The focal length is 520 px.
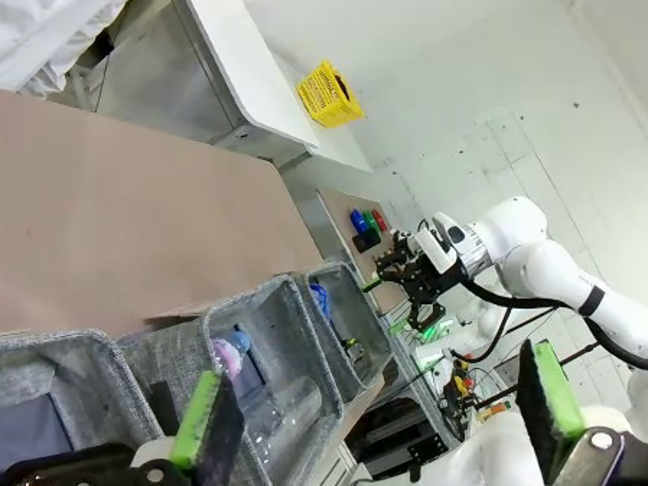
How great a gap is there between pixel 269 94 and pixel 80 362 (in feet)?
4.39

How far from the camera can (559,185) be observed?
3482 millimetres

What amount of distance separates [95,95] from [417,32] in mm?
1999

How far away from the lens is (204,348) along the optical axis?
458 mm

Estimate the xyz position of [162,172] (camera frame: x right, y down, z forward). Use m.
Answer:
(-0.250, -0.108, 0.778)

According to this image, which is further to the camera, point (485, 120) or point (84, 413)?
point (485, 120)

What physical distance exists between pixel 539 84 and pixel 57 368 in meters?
3.78

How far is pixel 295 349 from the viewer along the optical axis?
748mm

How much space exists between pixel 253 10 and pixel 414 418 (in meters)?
1.98

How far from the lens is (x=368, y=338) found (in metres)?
1.09

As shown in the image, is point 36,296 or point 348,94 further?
point 348,94

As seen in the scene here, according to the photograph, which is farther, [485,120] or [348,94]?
[485,120]

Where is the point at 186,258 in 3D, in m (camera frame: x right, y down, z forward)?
(-0.194, 0.023, 0.723)

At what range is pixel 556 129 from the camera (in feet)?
11.36

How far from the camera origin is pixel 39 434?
36.9cm

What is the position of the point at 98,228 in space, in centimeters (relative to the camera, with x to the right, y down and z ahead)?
(-26.7, -1.6, 58.2)

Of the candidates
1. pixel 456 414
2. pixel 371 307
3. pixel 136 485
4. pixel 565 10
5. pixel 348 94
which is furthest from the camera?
pixel 565 10

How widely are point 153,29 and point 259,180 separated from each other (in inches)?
57.12

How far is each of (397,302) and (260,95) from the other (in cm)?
127.1

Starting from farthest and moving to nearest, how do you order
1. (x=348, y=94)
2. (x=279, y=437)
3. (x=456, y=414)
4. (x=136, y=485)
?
(x=348, y=94), (x=456, y=414), (x=279, y=437), (x=136, y=485)

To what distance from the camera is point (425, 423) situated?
2.32m

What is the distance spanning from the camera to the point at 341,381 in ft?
2.69

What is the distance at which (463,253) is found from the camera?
0.85 metres
